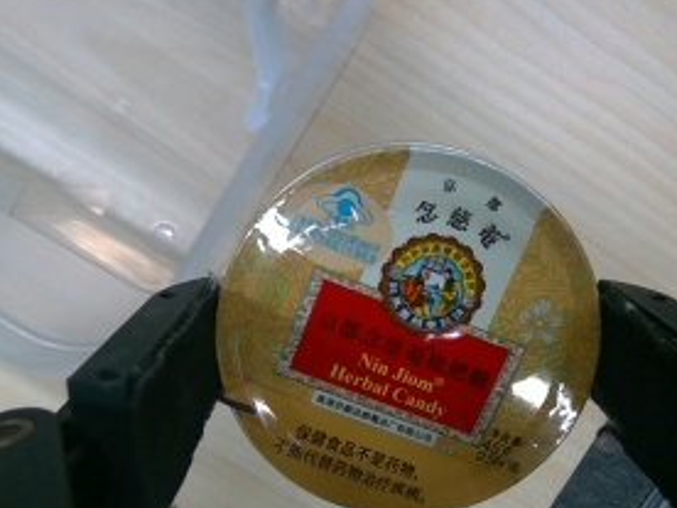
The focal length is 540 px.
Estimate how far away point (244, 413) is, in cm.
9.0
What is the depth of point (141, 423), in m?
0.07
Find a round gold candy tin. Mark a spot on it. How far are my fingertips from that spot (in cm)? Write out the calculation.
Where the fingertips would meet: at (401, 310), depth ≈ 11.2 cm
Round gold candy tin: at (408, 315), depth ≈ 8.8 cm
Forward = object depth − fingertip depth = 8.8 − 11.2 = -2.4 cm
Right of the fingertips ≈ -0.1 cm
Down from the fingertips ≈ -0.1 cm
Total distance = √(forward² + right² + down²) = √((-2.4)² + (-0.1)² + (-0.1)²) = 2.4 cm
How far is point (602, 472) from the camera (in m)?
1.02
